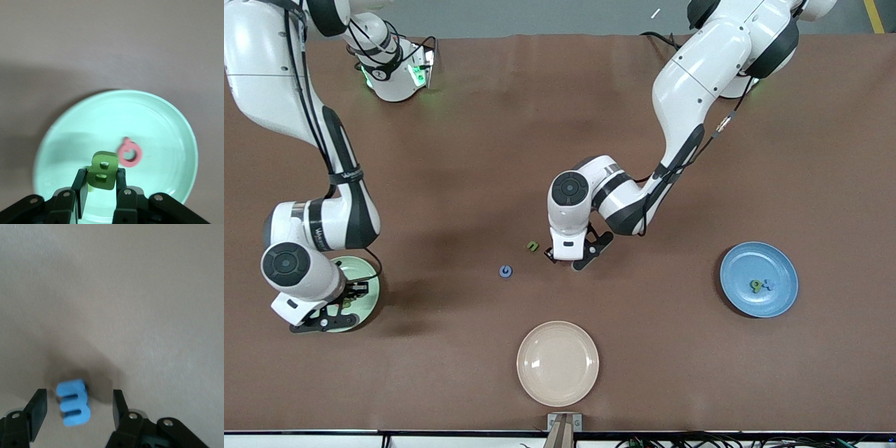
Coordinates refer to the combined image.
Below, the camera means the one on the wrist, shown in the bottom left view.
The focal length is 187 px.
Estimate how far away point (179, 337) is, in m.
0.157
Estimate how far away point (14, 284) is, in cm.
14.5
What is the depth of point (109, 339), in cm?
15.4
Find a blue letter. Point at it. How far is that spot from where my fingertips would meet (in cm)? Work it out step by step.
Where the fingertips would meet: pixel (79, 405), depth ≈ 16.4 cm
Blue letter: pixel (73, 403), depth ≈ 14.8 cm
Ahead = object depth − fingertip depth = 14.8 − 16.4 = -1.6 cm
Right of the fingertips ≈ -0.3 cm
Down from the fingertips ≈ -0.7 cm
Straight-line distance = √(ahead² + right² + down²) = √((-1.6)² + (-0.3)² + (-0.7)²) = 1.8 cm
